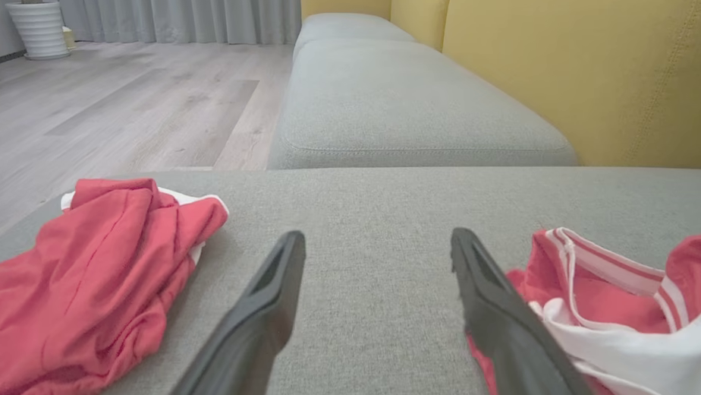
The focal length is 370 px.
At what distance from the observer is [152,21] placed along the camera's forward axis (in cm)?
344.7

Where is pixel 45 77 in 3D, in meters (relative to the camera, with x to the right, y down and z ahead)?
(-1.839, -0.727, 2.314)

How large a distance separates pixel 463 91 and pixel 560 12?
0.265 m

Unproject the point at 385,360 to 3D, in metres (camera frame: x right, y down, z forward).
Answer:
(0.021, 0.097, 0.215)

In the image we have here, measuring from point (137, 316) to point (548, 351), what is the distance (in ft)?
0.725

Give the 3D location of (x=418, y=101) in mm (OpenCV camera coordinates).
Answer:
(135, -189, 730)

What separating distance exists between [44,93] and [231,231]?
2.364m

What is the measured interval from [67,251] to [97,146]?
1.454m

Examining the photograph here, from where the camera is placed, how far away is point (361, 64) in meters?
1.014

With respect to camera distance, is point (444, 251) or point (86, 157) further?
point (86, 157)

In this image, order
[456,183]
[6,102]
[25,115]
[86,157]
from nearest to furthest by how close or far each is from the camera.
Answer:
[456,183] < [86,157] < [25,115] < [6,102]

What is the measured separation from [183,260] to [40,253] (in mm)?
84

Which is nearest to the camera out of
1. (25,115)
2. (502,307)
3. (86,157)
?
(502,307)

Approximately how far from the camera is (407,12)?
2115 millimetres

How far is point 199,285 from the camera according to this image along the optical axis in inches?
10.55

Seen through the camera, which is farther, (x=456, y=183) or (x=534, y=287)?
(x=456, y=183)

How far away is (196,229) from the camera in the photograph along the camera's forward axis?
0.891 ft

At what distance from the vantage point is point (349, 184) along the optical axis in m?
0.415

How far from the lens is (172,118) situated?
1.715m

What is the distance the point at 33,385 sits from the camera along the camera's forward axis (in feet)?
0.593

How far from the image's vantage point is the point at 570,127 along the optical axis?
73.3cm

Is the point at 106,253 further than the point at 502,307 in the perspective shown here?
Yes

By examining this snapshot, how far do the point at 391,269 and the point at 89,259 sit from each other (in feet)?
0.637
